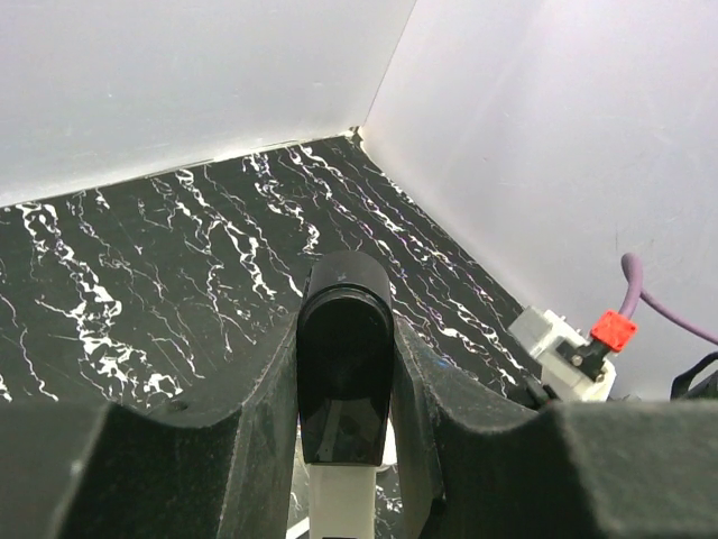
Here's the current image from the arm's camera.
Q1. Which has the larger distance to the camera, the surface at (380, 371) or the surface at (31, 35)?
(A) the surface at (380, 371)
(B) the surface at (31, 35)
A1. B

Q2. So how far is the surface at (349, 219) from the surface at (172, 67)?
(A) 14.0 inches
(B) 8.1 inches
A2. A

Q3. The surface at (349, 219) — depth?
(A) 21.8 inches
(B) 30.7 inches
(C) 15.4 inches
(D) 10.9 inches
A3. B

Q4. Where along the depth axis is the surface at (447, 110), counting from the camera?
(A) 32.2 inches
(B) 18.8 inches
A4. A

